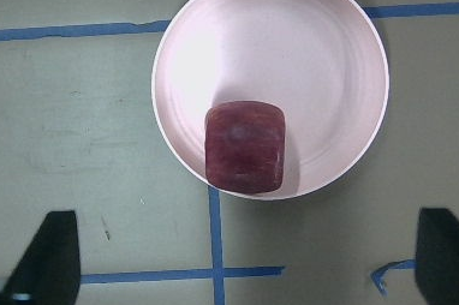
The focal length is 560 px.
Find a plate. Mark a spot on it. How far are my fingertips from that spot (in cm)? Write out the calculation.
Where the fingertips would meet: pixel (246, 223), depth ≈ 15.9 cm
Plate: pixel (276, 37), depth ≈ 48.0 cm
Forward = object depth - fingertip depth = 48.0 - 15.9 = 32.1 cm
Right of the fingertips ≈ 4.9 cm
Down from the fingertips ≈ -8.1 cm
Straight-line distance = sqrt(forward^2 + right^2 + down^2) = sqrt(32.1^2 + 4.9^2 + (-8.1)^2) = 33.5 cm
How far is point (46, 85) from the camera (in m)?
0.498
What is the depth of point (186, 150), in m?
0.488
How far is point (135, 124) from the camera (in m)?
0.504
